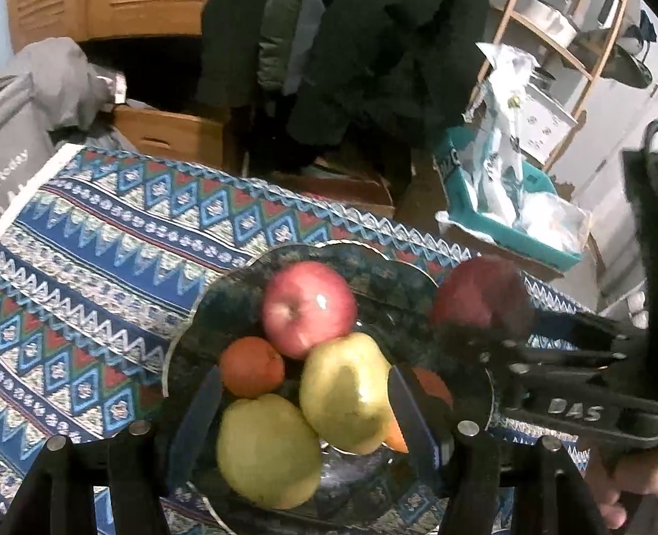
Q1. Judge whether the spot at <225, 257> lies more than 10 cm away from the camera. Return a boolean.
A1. True

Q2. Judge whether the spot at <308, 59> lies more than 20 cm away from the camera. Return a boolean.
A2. True

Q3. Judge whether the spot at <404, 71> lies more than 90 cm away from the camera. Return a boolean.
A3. False

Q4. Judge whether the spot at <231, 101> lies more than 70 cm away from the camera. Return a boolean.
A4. False

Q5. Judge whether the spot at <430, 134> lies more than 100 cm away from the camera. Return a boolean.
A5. False

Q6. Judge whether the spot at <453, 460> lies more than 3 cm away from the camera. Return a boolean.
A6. True

